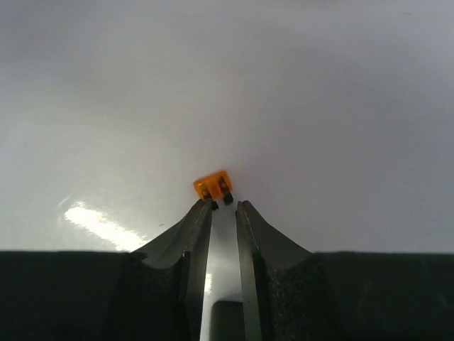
1. Quick sanity check: is the end orange fuse closer than 2.5 cm to the end effector tips? (Y/N)
Y
